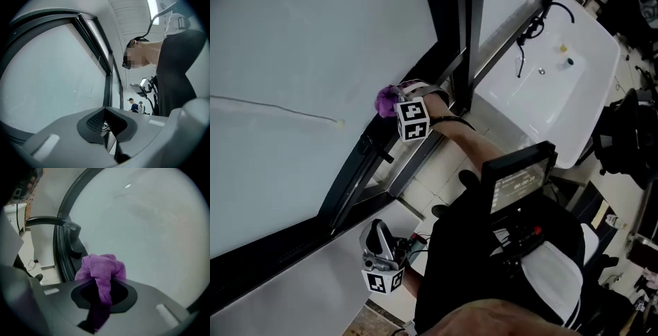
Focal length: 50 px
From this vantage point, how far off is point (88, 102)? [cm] 39.5
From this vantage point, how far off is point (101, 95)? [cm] 60.5
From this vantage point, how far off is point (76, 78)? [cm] 30.3
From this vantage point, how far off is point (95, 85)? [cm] 51.8
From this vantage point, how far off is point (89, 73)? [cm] 43.2
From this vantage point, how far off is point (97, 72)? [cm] 56.7
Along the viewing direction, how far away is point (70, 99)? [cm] 25.2
